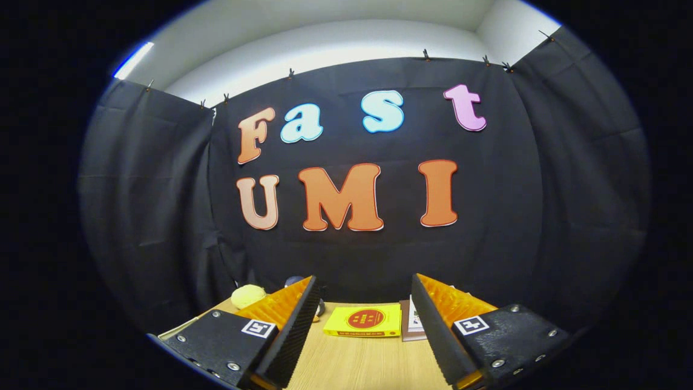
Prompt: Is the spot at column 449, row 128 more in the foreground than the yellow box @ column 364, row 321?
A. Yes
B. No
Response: B

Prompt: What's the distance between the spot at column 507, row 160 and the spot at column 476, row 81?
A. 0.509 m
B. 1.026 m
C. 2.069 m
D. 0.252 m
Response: A

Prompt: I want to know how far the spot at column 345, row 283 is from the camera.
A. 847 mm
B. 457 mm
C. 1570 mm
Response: A

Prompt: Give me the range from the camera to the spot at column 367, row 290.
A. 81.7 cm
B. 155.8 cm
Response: A

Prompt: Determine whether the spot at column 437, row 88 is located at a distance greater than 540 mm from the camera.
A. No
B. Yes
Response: B

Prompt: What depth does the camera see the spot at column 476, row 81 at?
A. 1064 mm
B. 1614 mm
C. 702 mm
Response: C

